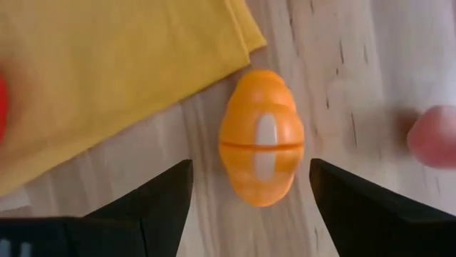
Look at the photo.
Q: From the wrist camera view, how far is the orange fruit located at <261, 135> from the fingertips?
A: 0.017 meters
